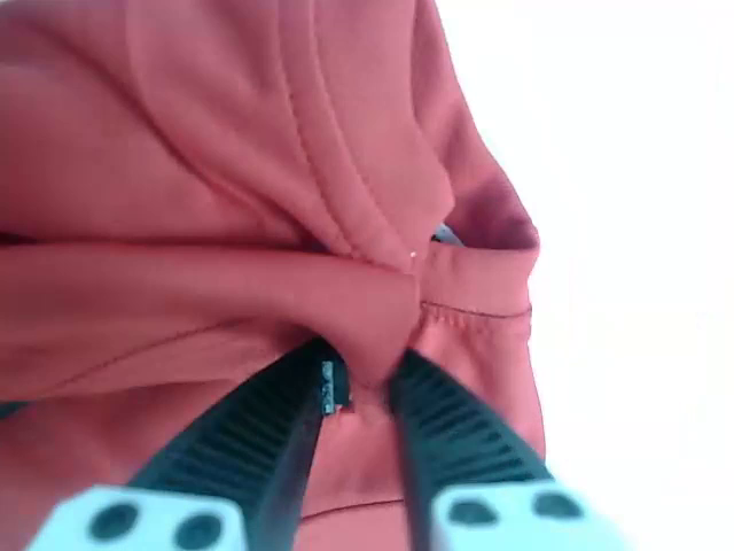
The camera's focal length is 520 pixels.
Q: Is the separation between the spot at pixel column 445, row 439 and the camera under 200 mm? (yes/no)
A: Yes.
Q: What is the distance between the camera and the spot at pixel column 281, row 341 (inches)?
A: 5.2 in.
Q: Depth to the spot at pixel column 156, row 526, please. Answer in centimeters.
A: 6.9 cm.
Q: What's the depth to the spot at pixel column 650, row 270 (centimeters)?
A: 13.3 cm.
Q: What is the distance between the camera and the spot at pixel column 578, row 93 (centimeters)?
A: 11.6 cm.
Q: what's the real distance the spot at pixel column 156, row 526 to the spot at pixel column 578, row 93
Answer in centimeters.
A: 11.5 cm.
